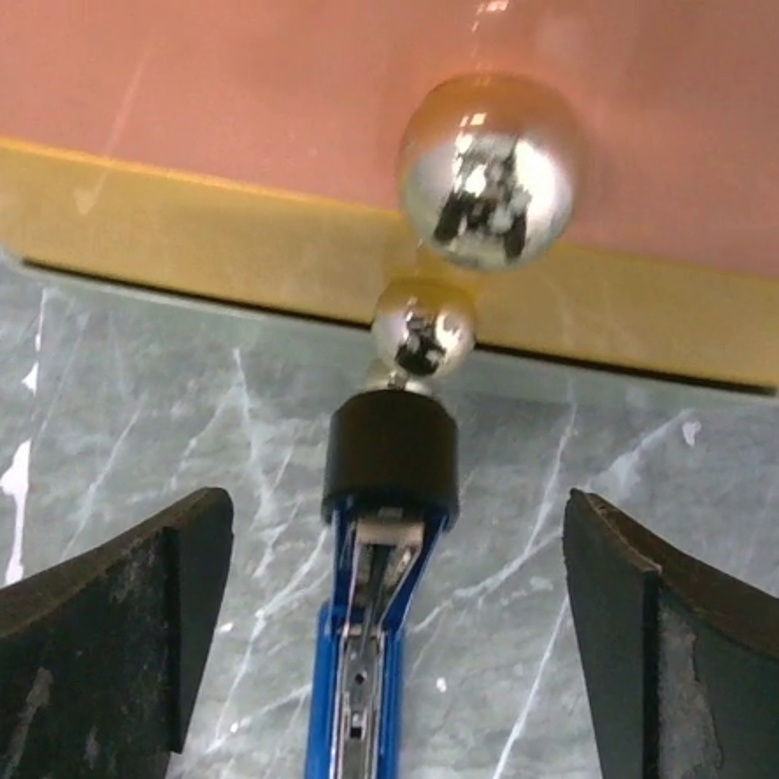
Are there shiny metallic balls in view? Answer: Yes, shiny metallic balls are in view.
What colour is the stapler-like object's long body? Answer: Blue
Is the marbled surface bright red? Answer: No, it's grey.
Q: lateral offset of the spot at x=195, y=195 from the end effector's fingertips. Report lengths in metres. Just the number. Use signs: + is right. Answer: -0.034
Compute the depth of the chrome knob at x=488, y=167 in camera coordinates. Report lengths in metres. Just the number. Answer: 0.087
